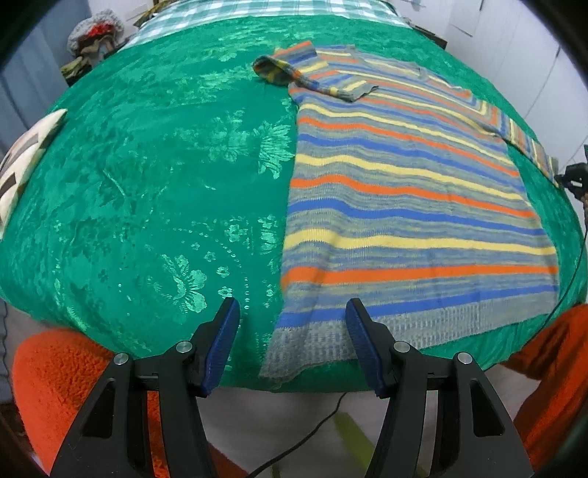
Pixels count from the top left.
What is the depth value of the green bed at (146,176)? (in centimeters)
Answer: Somewhere near 18.3 cm.
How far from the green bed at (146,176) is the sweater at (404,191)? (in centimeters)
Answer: ~24.1 cm
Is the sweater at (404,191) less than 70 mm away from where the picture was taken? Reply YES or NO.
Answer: NO.
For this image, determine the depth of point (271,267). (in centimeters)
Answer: I'd estimate 14.8 cm.
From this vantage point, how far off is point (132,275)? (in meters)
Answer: Its depth is about 0.140 m.
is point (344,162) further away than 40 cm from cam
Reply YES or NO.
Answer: NO.
